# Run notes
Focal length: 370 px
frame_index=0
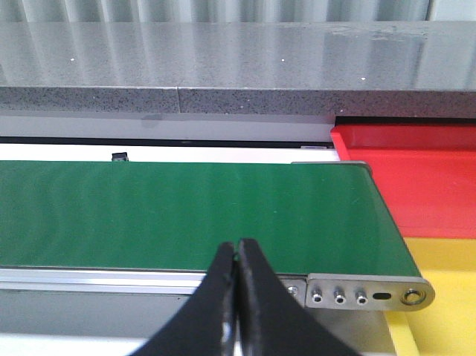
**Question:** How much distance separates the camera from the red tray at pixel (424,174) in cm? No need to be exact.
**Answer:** 47 cm.

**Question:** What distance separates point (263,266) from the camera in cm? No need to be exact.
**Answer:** Maybe 9 cm.

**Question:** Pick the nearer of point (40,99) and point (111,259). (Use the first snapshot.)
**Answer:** Looks like point (111,259).

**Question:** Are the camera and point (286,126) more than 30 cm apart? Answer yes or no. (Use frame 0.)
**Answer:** yes

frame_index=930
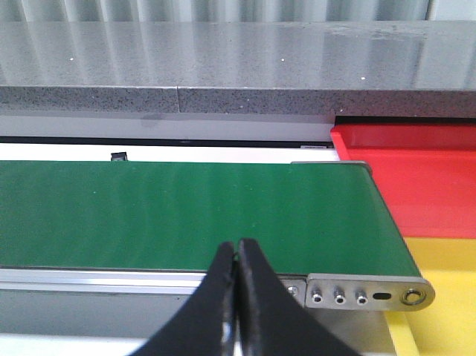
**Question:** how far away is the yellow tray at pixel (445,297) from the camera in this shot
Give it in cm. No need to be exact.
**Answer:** Around 31 cm.

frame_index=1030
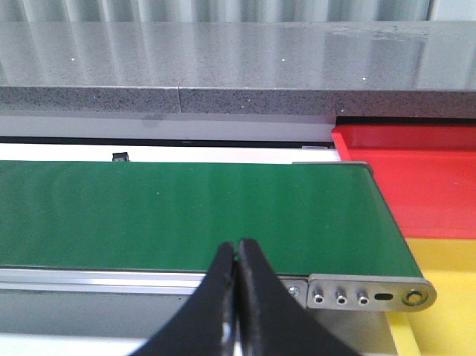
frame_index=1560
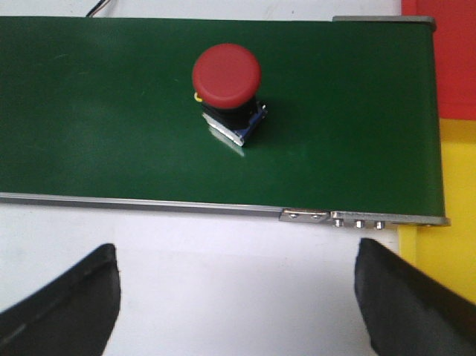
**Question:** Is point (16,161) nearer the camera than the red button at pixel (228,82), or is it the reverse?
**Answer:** The red button at pixel (228,82) sits closer.

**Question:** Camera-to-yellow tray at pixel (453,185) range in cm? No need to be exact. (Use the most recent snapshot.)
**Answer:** It's about 32 cm away.

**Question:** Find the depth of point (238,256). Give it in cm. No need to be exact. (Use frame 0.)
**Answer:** That's 10 cm.

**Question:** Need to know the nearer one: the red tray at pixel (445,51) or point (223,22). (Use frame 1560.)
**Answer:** Looks like point (223,22).

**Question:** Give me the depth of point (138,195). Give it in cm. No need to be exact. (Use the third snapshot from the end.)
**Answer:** It's about 33 cm away.

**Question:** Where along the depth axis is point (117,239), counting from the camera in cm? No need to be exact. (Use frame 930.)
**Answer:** 28 cm.

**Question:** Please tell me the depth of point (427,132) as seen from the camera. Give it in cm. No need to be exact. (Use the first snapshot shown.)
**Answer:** The camera is 52 cm from point (427,132).

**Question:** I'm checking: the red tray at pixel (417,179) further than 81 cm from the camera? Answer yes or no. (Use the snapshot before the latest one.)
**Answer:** no

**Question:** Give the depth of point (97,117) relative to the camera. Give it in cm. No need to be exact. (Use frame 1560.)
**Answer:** It's about 28 cm away.

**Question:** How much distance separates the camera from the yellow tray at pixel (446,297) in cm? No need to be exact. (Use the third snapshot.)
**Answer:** It's roughly 31 cm from the lens.

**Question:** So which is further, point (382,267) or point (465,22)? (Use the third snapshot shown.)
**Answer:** I think point (465,22).

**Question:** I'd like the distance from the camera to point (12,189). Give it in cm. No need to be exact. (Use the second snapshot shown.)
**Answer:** I'd say 34 cm.

